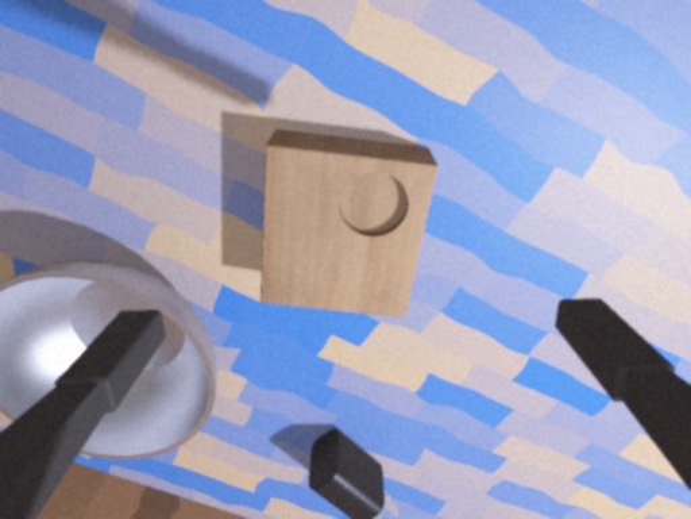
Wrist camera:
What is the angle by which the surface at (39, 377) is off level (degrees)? ~60 degrees
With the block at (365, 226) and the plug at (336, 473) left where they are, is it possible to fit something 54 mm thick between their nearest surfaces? yes
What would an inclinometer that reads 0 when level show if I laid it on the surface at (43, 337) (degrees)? ~48 degrees
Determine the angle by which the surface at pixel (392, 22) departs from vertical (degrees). ~90 degrees
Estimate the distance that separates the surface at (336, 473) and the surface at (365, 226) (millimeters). ~142 mm
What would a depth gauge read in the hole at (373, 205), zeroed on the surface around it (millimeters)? ~5 mm
